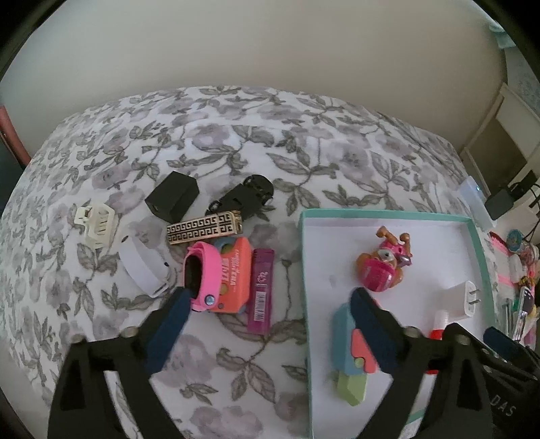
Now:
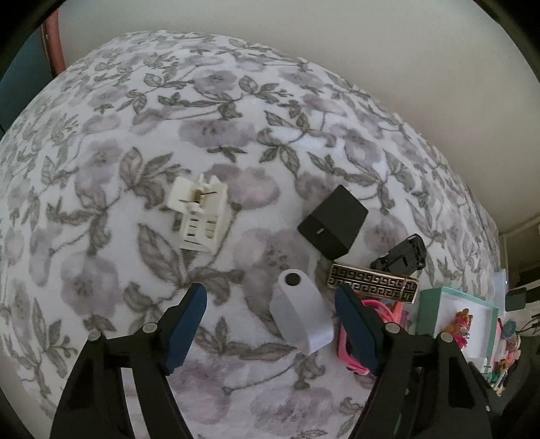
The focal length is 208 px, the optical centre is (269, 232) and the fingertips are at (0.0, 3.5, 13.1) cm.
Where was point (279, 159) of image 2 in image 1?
[146, 175]
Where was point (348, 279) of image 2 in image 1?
[177, 232]
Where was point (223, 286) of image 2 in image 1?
[113, 263]
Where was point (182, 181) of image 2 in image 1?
[80, 208]
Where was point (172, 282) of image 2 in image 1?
[91, 268]
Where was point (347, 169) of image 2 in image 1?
[198, 156]
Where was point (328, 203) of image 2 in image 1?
[158, 187]
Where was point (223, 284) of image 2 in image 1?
[113, 262]
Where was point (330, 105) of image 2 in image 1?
[193, 116]
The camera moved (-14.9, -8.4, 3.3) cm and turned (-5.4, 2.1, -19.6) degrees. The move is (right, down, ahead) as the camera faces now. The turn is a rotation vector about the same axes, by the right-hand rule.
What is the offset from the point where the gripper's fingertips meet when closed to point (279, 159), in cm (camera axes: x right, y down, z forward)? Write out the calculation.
Match in image 1: (146, 175)
Lens distortion: too large to triangulate
Depth by eye ~ 19.4 cm
Right of the camera ~ 1.0 cm
Down from the camera ~ -7.0 cm
Offset = (right, down, depth) - fingertips = (1.0, -7.0, 19.4) - (0.0, 3.5, 13.1) = (1.0, -10.5, 6.3) cm
Would the fingertips close on that exact spot? no
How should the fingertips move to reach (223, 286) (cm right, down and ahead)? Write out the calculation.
Match in image 1: (113, 263)
Lens distortion: too large to triangulate
Depth by eye ~ 14.7 cm
Right of the camera ~ -3.4 cm
Down from the camera ~ 4.0 cm
Offset = (right, down, depth) - fingertips = (-3.4, 4.0, 14.7) - (0.0, 3.5, 13.1) = (-3.4, 0.5, 1.6) cm
Would the fingertips close on that exact spot? maybe
